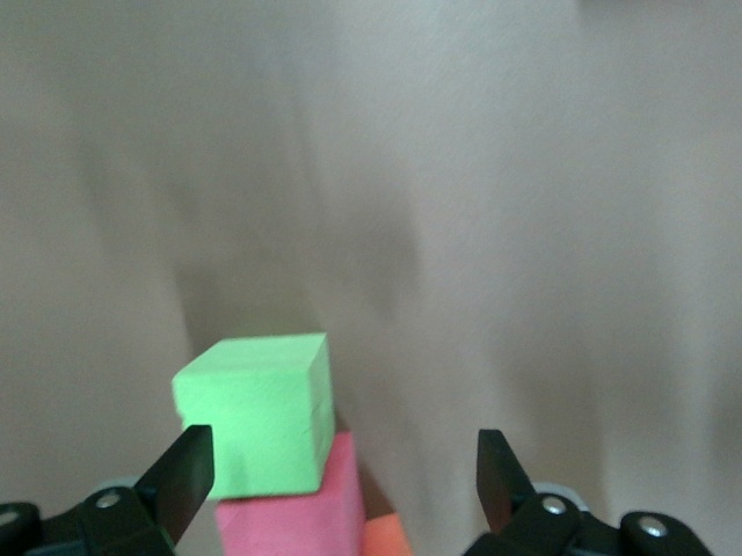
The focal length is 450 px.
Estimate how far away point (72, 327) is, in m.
0.251
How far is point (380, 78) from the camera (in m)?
0.226
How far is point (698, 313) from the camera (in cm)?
24.1
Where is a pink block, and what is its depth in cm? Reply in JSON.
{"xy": [320, 524], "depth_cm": 20.3}
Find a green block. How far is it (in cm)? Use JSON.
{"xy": [261, 390], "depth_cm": 19.2}
